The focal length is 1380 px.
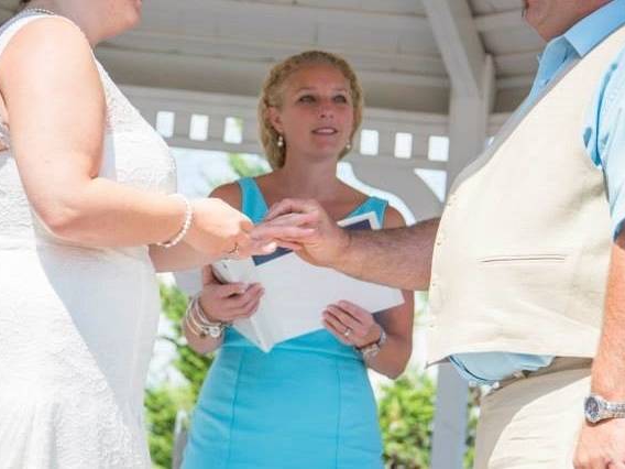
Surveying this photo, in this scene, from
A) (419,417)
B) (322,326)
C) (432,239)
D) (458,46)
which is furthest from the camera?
(419,417)

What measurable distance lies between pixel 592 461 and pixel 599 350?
0.19 m

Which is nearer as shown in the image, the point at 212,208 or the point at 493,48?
the point at 212,208

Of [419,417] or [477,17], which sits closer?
[477,17]

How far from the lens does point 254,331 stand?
4.08 meters

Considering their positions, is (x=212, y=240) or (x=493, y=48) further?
(x=493, y=48)

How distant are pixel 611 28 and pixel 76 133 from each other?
1.09 m

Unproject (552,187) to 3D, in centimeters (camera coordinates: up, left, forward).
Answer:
(9, -46, 264)

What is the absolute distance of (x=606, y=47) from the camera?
106 inches

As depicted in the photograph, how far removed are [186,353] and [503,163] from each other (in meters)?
18.7

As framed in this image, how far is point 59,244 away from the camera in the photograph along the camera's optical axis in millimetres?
2653

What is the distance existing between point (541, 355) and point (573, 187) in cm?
32

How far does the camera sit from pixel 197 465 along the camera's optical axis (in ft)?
13.6

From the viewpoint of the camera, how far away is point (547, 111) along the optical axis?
9.01 ft

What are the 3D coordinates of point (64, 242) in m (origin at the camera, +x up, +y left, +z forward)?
(-0.02, 0.48, 2.65)

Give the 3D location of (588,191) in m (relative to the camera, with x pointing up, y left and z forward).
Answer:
(0.08, -0.52, 2.61)

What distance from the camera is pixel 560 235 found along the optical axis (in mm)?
2618

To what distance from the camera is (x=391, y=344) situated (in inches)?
169

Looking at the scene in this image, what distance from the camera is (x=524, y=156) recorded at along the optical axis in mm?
2737

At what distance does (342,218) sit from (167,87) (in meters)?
1.84

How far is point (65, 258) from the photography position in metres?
2.65

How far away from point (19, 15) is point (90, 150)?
0.39 metres

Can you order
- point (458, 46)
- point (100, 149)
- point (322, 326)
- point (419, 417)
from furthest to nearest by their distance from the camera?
point (419, 417)
point (458, 46)
point (322, 326)
point (100, 149)
